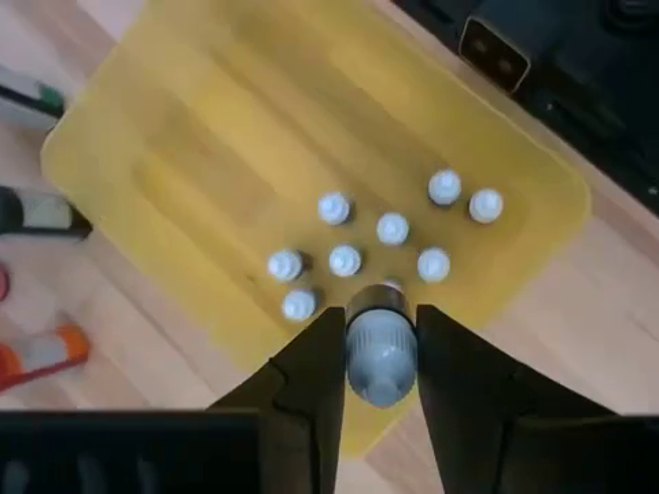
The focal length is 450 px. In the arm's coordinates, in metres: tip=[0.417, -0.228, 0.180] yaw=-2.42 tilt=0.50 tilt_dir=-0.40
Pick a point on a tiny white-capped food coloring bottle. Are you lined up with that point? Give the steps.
Tiny white-capped food coloring bottle: pixel (380, 349)
Going straight down, the gripper lands at: (385, 328)
Offset right in the picture ≈ 0.001 m
Offset up in the picture ≈ -0.003 m
Picture right, in the arm's axes = (cos(yaw), sin(yaw)) = (cos(-2.42), sin(-2.42)) = (-0.751, -0.661)
Picture up, in the arm's axes = (-sin(yaw), cos(yaw)) = (0.661, -0.751)
Move = offset right × picture right + offset up × picture up = 0.001 × (-0.751, -0.661) + (-0.003) × (0.661, -0.751) = (-0.003, 0.002) m
New position = tip + move = (0.417, -0.228) + (-0.003, 0.002) = (0.414, -0.226) m
Distance to move = √((-0.003)² + 0.002²) = 0.004 m
Lined up (within 0.02 m)? 0.004 < 0.02, so yes
